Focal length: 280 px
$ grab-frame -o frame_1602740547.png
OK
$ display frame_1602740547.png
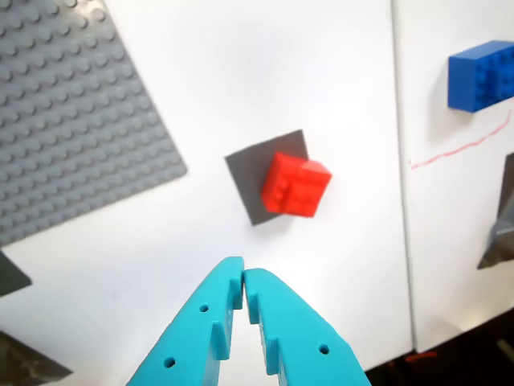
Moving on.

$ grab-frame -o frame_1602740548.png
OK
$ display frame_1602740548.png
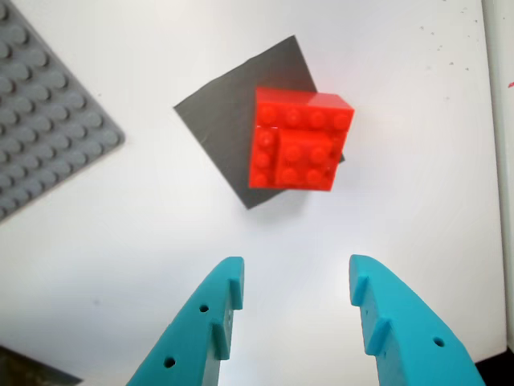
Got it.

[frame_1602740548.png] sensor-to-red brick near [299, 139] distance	81 millimeters
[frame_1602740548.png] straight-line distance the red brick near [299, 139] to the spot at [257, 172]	20 millimeters
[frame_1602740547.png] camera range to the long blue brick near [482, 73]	139 millimeters
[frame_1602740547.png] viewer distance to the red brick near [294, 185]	145 millimeters
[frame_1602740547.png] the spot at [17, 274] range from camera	165 millimeters
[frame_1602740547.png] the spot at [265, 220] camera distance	180 millimeters
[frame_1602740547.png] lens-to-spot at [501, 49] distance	135 millimeters
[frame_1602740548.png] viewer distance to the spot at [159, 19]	84 millimeters
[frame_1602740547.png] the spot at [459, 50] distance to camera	150 millimeters
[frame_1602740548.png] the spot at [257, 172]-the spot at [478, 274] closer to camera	The spot at [257, 172]
